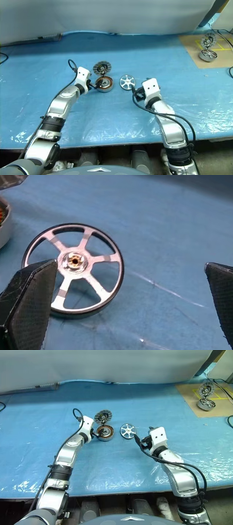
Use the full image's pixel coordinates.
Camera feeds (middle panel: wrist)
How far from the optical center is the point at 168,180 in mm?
422

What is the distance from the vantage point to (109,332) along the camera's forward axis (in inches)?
7.08

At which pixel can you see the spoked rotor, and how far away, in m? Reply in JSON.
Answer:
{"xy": [74, 270], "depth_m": 0.177}

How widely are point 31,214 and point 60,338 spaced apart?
158mm

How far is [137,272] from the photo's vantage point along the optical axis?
0.762 ft

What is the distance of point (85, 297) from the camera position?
19.4 cm

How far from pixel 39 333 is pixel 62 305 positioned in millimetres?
91

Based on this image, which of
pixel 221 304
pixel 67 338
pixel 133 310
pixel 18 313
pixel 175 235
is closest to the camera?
pixel 18 313

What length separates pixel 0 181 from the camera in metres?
0.211

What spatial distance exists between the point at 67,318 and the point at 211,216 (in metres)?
0.290

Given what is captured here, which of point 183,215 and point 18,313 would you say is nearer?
point 18,313

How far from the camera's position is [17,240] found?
22.3 cm

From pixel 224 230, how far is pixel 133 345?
24.4cm

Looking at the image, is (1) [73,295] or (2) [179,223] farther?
(2) [179,223]

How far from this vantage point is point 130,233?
0.277m

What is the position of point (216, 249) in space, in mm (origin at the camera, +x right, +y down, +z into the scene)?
(132, -18, 293)

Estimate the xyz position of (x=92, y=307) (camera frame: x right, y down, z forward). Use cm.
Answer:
(-1.8, 3.4, 17.2)

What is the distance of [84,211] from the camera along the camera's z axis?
28.7 centimetres
